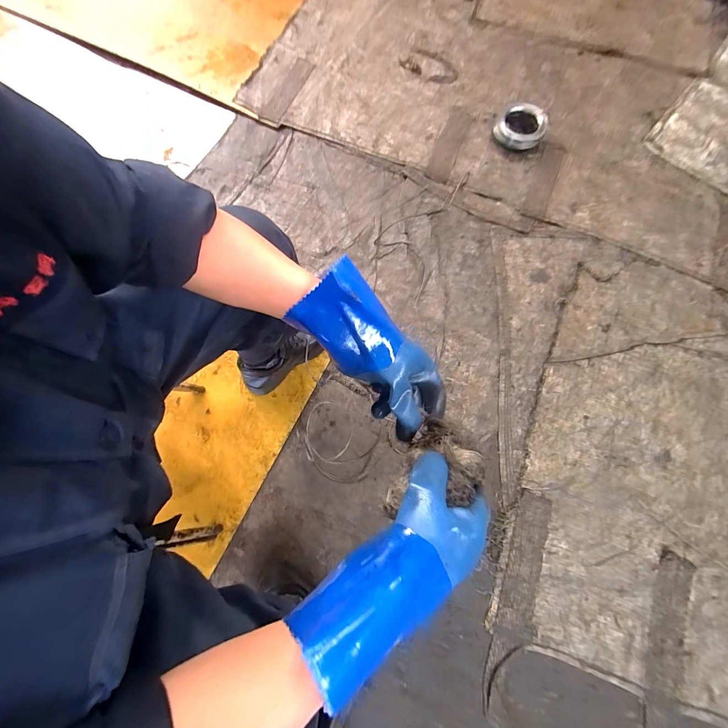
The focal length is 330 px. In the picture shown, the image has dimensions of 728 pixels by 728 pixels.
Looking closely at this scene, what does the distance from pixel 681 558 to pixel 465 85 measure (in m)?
1.448

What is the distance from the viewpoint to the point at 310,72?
107.8cm

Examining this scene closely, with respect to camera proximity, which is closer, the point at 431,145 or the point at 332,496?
the point at 332,496

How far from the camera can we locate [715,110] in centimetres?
104.9

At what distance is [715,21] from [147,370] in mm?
2073

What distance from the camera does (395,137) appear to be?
1.013m

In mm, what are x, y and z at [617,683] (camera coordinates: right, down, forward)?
(520, 653, 671)

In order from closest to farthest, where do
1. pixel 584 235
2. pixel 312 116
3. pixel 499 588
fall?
pixel 499 588
pixel 584 235
pixel 312 116

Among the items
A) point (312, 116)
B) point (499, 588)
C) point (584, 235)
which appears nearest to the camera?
point (499, 588)

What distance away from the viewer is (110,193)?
24.0cm

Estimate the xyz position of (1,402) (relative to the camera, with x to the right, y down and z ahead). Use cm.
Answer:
(-20.6, 2.2, 18.6)

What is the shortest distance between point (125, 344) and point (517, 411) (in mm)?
793

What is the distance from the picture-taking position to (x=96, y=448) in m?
0.254

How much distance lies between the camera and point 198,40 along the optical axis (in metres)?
1.136

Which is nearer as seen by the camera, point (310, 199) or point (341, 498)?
point (341, 498)

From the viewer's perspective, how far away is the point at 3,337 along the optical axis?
0.700 ft

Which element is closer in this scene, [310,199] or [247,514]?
[247,514]

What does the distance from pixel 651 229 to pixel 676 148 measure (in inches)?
12.96

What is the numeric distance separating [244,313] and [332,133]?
34.24 inches

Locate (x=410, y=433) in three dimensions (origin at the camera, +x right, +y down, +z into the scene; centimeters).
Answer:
(5.5, 8.3, 38.8)

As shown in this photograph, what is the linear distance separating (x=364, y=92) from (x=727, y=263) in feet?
3.945

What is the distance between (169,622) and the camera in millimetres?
302

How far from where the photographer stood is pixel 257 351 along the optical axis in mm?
651
